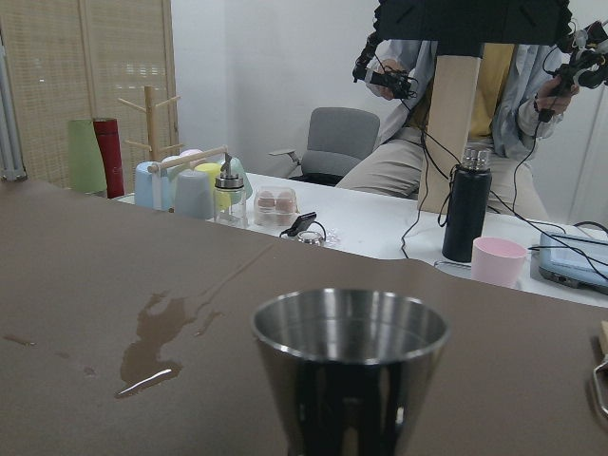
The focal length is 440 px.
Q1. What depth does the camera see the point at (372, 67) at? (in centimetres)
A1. 131.0 cm.

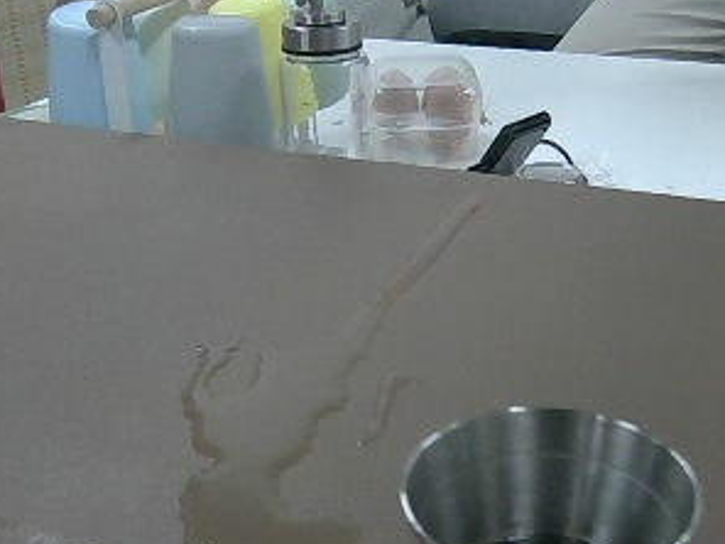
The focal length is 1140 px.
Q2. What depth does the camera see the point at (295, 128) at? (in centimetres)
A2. 75.2 cm.

